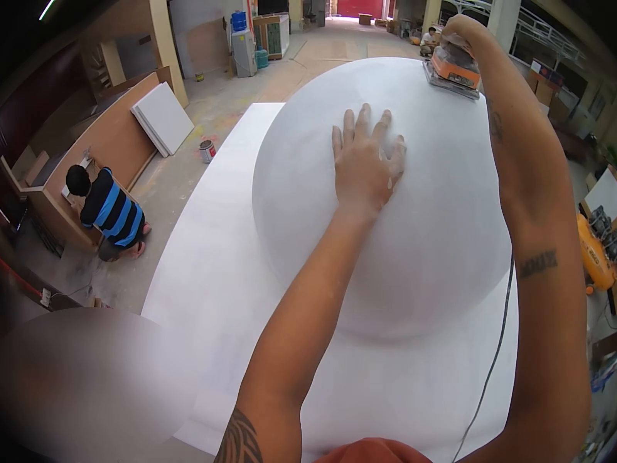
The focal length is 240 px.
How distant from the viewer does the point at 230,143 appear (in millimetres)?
1048

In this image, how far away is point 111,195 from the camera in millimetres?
1243

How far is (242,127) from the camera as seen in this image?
1.137 m

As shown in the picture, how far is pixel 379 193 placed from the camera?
1.011ft

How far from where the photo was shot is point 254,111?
4.054 ft

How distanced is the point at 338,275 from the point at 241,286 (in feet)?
1.335

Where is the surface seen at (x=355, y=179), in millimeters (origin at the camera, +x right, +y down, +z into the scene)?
(64, -71, 316)

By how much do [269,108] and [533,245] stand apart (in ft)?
4.484

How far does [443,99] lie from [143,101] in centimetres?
291.0

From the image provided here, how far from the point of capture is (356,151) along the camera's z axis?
31.8 cm

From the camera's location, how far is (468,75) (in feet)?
0.943

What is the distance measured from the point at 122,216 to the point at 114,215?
8.1 cm

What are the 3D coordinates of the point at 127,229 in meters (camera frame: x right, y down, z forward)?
(-1.398, 0.004, 1.422)

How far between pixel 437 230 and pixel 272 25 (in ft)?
18.504

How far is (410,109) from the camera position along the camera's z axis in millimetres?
329

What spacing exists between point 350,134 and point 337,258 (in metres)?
0.195

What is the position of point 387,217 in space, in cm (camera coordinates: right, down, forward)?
(11.9, -2.1, 34.5)

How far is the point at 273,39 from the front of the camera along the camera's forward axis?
379.2 centimetres
